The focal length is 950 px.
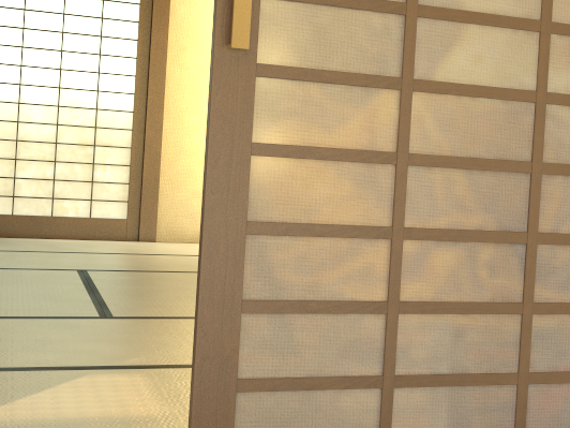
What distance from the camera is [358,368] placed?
7.51 feet

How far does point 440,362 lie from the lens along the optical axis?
235 centimetres

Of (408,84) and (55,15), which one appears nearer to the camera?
(408,84)

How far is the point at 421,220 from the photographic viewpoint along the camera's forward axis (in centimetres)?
231

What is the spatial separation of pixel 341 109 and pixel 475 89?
35cm

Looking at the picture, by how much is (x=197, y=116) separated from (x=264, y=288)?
6.11 metres

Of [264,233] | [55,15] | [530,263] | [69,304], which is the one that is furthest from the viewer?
[55,15]

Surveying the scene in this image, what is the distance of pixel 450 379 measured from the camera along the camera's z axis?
7.71 ft

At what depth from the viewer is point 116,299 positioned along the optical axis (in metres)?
4.87

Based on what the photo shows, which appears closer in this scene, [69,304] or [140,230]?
[69,304]

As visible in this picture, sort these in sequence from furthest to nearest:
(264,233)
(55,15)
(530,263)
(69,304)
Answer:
1. (55,15)
2. (69,304)
3. (530,263)
4. (264,233)

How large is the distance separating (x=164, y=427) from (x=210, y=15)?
597 centimetres

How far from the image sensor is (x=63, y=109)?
7928mm

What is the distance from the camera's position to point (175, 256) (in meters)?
7.02

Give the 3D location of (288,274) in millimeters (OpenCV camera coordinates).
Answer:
(10, 139, 2226)

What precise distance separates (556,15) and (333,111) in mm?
655

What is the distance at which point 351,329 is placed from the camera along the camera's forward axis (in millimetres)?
2279

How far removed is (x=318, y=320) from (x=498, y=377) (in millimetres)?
506

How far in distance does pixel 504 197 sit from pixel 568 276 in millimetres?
282

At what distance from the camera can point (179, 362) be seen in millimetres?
3491

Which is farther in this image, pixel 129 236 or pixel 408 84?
pixel 129 236

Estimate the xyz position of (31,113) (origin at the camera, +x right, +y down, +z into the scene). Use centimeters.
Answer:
(-203, -82, 787)

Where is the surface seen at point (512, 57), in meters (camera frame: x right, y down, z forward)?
(0.57, -0.39, 2.34)
